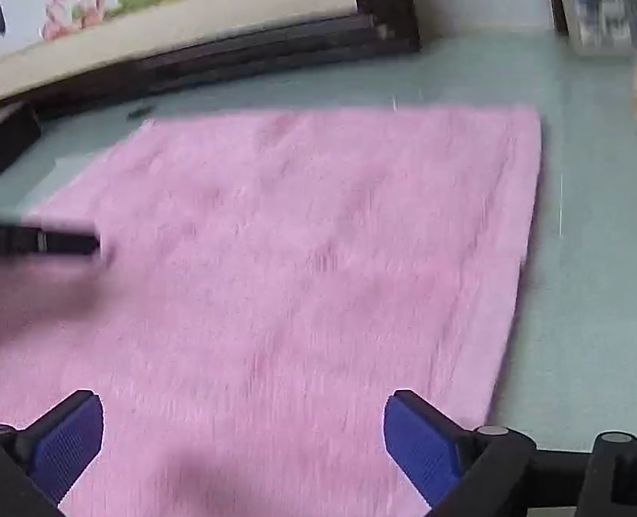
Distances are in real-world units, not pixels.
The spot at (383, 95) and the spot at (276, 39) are 5.5 inches apart.
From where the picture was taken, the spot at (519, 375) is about 7.4 inches away.
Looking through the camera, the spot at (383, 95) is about 16.3 inches away.
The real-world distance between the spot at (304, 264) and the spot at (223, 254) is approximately 1.7 inches.
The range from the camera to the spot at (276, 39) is 19.4 inches.
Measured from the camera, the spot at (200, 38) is 20.5 inches away.
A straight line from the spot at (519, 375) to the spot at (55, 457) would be 5.9 inches long.
